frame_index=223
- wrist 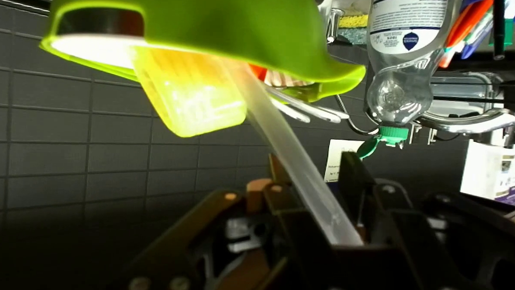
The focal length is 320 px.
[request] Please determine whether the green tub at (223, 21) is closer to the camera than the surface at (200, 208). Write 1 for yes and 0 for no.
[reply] 0
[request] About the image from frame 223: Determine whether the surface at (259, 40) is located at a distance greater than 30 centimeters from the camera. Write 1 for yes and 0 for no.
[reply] 0
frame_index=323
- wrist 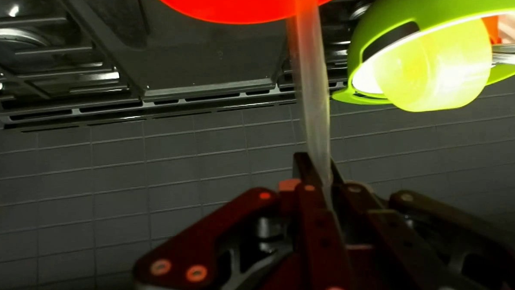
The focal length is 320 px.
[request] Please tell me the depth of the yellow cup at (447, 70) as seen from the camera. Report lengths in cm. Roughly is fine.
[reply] 28 centimeters.
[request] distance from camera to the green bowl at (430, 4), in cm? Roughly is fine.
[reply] 25 centimeters.
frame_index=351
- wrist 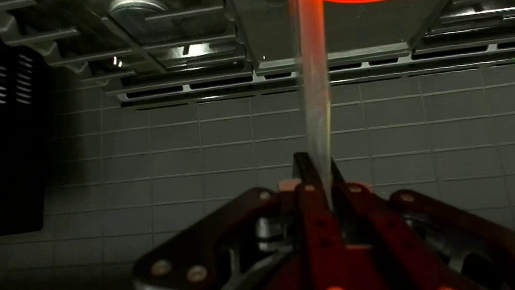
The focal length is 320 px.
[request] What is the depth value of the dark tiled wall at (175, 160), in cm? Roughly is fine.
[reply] 58 centimeters.
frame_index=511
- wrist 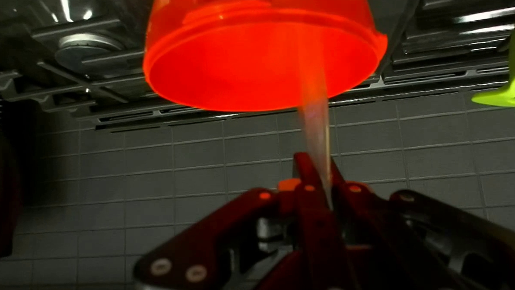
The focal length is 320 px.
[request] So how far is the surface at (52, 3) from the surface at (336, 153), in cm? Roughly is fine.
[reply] 42 centimeters.
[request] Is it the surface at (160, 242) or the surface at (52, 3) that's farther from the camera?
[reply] The surface at (160, 242).
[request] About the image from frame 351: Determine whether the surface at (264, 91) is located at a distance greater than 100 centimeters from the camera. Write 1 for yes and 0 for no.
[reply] 0
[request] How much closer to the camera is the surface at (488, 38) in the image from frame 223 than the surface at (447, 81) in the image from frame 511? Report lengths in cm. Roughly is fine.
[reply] 17 centimeters.
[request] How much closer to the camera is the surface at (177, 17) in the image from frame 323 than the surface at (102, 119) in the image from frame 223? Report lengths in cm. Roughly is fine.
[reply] 17 centimeters.
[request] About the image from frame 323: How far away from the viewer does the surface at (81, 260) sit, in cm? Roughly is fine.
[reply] 56 centimeters.
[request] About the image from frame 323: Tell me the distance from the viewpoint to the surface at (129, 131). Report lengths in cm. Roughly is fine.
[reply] 61 centimeters.
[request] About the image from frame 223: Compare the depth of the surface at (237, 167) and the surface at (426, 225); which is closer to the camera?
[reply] The surface at (426, 225).
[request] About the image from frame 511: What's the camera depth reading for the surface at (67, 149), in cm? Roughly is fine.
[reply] 63 centimeters.
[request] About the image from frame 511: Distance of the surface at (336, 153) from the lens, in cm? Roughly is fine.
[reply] 52 centimeters.
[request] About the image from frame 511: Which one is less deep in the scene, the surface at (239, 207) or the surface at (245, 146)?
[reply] The surface at (239, 207).
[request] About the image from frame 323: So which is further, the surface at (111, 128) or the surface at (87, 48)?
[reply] The surface at (111, 128).
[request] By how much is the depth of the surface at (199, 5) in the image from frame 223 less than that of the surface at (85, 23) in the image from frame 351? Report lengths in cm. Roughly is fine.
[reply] 19 centimeters.
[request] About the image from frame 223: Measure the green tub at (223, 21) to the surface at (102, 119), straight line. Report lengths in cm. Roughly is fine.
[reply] 42 centimeters.
